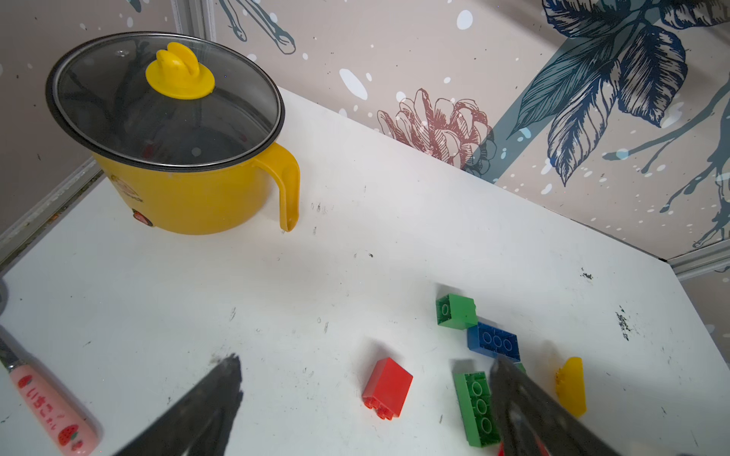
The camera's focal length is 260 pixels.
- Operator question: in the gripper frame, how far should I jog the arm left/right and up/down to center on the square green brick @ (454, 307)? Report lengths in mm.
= right 116, then down 148
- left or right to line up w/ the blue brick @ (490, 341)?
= right
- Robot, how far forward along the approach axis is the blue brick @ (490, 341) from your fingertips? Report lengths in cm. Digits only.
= 17
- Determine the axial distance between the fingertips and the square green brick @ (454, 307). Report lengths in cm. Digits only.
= 18
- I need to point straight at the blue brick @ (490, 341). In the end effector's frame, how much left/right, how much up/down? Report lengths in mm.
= right 164, then down 188
